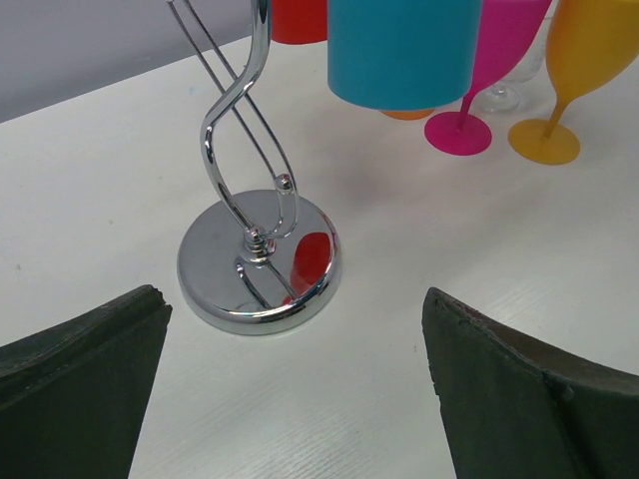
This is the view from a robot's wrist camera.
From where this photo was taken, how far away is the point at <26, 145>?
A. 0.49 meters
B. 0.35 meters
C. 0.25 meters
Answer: A
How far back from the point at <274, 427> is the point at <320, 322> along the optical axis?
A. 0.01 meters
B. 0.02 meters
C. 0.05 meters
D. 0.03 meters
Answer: C
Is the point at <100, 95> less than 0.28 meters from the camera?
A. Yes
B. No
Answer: B
